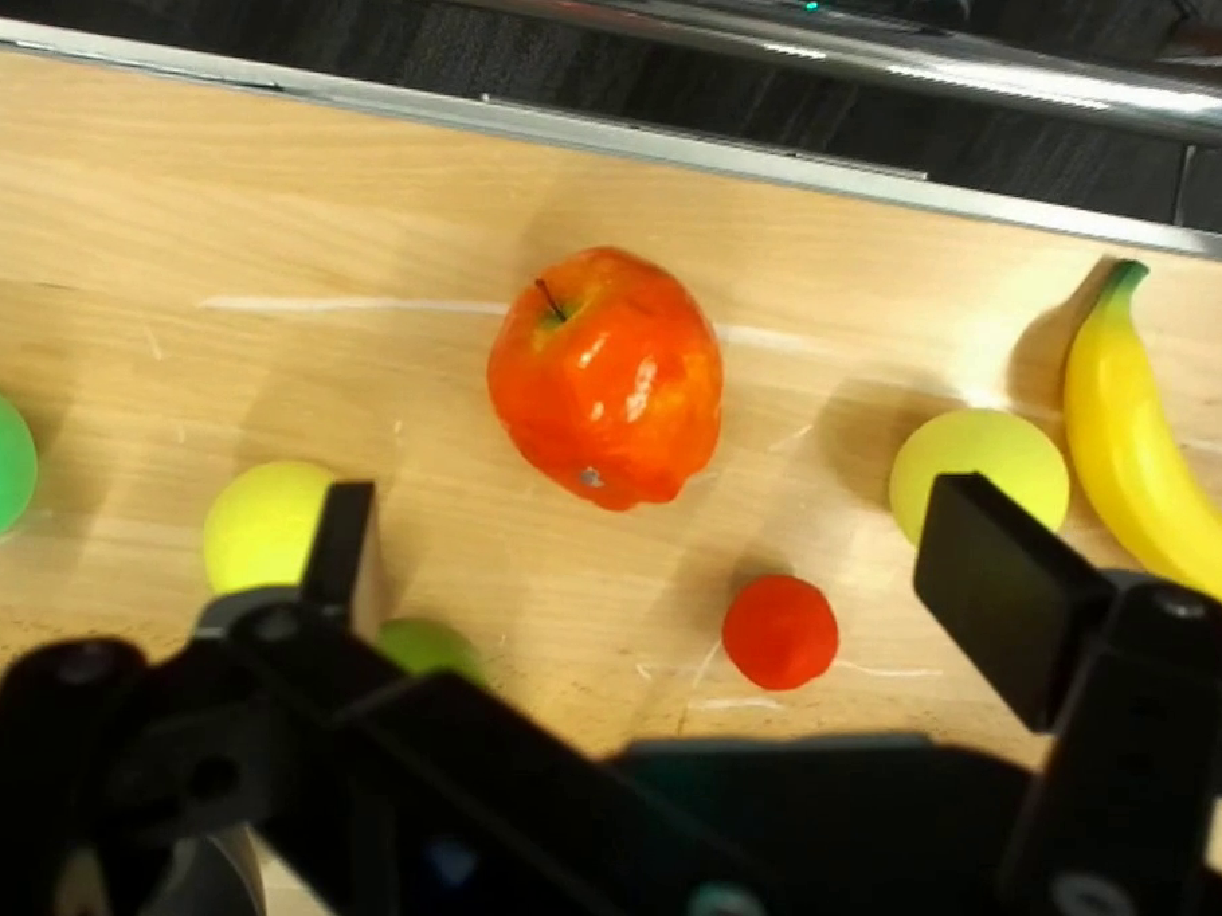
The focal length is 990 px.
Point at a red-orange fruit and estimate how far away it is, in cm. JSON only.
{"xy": [607, 378], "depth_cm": 29.7}
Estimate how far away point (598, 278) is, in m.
0.311
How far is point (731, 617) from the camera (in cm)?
39.6
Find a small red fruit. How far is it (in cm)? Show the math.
Pixel: (782, 631)
Edge pixels: (750, 582), (808, 682)
Apparent size = √((808 − 750)² + (682 − 582)²) = 116 px
Real size ≈ 4.4 cm
Depth = focal length × real size ÷ apparent size = 990 × 4.4 ÷ 116 = 37.6 cm
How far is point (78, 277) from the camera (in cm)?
34.7
